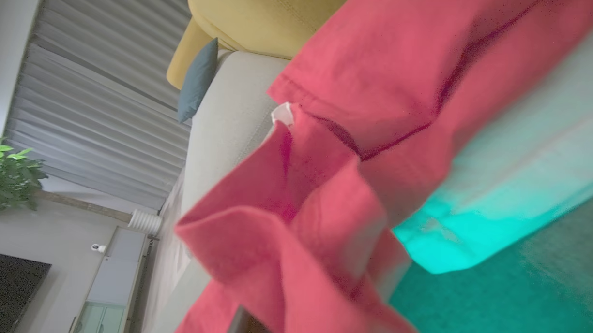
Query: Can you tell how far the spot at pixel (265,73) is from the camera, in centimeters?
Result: 57.9 cm
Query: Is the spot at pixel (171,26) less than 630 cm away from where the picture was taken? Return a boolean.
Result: true
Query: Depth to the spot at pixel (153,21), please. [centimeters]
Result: 295.6 cm
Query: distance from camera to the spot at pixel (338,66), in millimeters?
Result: 126 mm
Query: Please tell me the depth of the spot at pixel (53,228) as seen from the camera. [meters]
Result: 2.593 m
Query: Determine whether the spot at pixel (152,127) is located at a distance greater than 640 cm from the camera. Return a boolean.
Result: false
